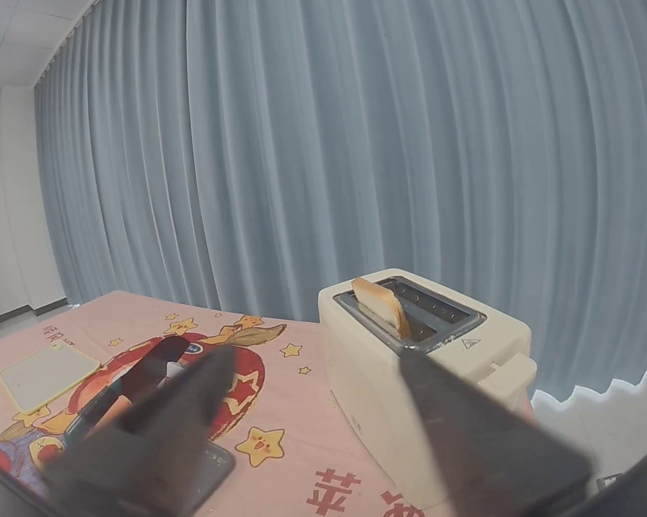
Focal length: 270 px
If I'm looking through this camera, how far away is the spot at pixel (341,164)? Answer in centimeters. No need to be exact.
Roughly 96 cm.

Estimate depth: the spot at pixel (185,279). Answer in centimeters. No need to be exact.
About 143 cm.

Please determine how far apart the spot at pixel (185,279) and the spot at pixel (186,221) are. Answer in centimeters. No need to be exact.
My estimate is 34 cm.

